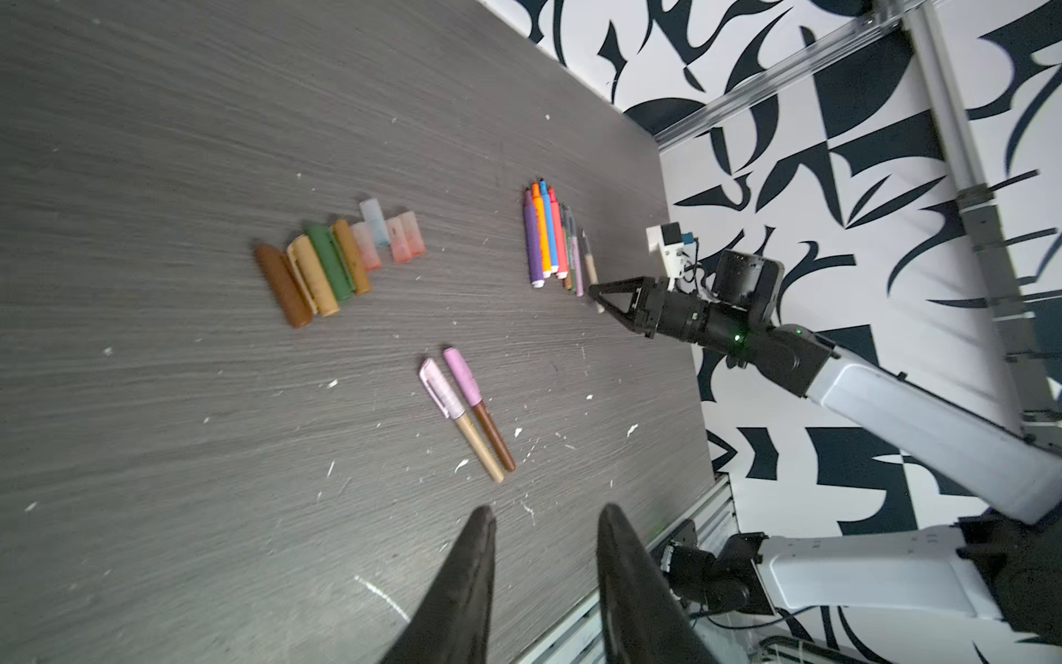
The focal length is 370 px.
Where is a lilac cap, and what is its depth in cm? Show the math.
Location: (459, 367)
Edges: (448, 348), (478, 403)
Span in the image = √((478 - 448)² + (403 - 348)²) = 63 px
Actual span ≈ 5.9 cm
Depth = focal length × actual span / span in the image = 370 × 5.9 / 63 = 34.7 cm
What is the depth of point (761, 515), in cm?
76.6
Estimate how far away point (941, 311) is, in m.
0.591
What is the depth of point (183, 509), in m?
0.217
